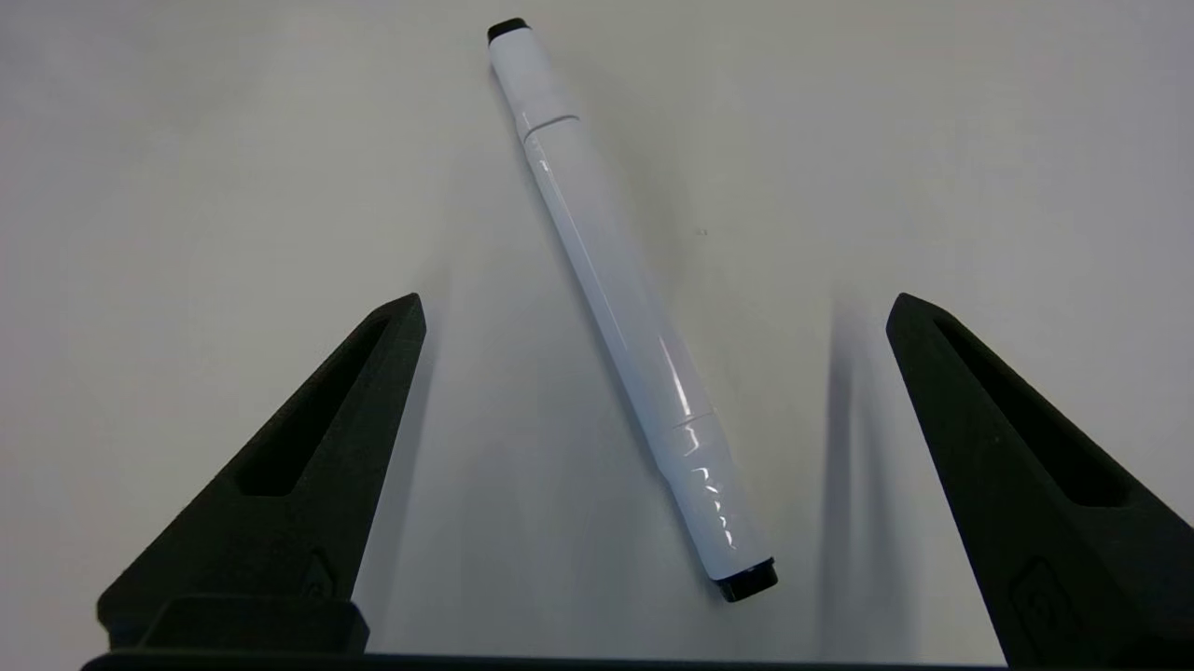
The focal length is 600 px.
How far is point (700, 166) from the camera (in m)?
0.174
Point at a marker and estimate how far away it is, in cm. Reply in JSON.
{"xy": [625, 307], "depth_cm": 14.3}
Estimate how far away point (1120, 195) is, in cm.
17.6
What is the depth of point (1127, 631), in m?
0.066
